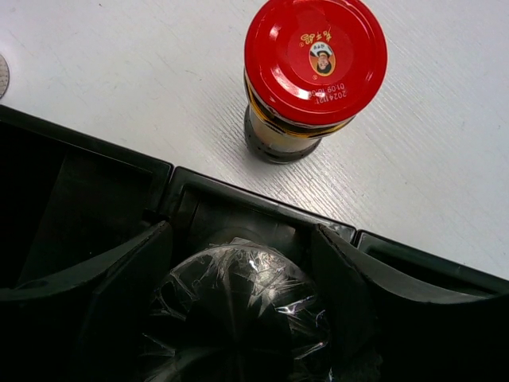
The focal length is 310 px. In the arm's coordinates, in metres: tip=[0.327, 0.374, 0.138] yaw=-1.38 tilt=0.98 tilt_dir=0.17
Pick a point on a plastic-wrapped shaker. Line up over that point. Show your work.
Plastic-wrapped shaker: pixel (239, 302)
Spot straight below the gripper: (243, 228)
Offset right in the image ≈ 0.001 m
Offset up in the image ≈ -0.023 m
Image right, in the arm's axes = (cos(yaw), sin(yaw)) = (cos(-1.38), sin(-1.38)) = (0.190, -0.982)
Image up, in the arm's axes = (-sin(yaw), cos(yaw)) = (0.982, 0.190)
Move = offset right * image right + offset up * image up = 0.001 * (0.190, -0.982) + (-0.023) * (0.982, 0.190) = (-0.022, -0.005) m
Target = tip + move = (0.327, 0.374) + (-0.022, -0.005) = (0.305, 0.369) m
Distance to move = sqrt((-0.022)^2 + (-0.005)^2) = 0.023 m
Lined up to begin with (within 0.02 m)? 0.023 >= 0.02, so no
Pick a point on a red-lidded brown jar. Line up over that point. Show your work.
Red-lidded brown jar: pixel (314, 60)
Spot straight below the gripper: (243, 228)
Offset right in the image ≈ 0.032 m
Offset up in the image ≈ 0.075 m
Image right, in the arm's axes = (cos(yaw), sin(yaw)) = (cos(-1.38), sin(-1.38)) = (0.190, -0.982)
Image up, in the arm's axes = (-sin(yaw), cos(yaw)) = (0.982, 0.190)
Move = offset right * image right + offset up * image up = 0.032 * (0.190, -0.982) + 0.075 * (0.982, 0.190) = (0.080, -0.017) m
Target = tip + move = (0.327, 0.374) + (0.080, -0.017) = (0.407, 0.357) m
Distance to move = sqrt(0.080^2 + (-0.017)^2) = 0.082 m
Lined up to begin with (within 0.02 m)? 0.082 >= 0.02, so no
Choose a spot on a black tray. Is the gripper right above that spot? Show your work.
Black tray: pixel (104, 152)
Spot straight below the gripper: (243, 228)
Offset right in the image ≈ -0.085 m
Offset up in the image ≈ 0.046 m
Image right, in the arm's axes = (cos(yaw), sin(yaw)) = (cos(-1.38), sin(-1.38)) = (0.190, -0.982)
Image up, in the arm's axes = (-sin(yaw), cos(yaw)) = (0.982, 0.190)
Move = offset right * image right + offset up * image up = -0.085 * (0.190, -0.982) + 0.046 * (0.982, 0.190) = (0.029, 0.092) m
Target = tip + move = (0.327, 0.374) + (0.029, 0.092) = (0.356, 0.466) m
Distance to move = sqrt(0.029^2 + 0.092^2) = 0.096 m
Lined up (within 0.02 m)? 0.096 >= 0.02, so no
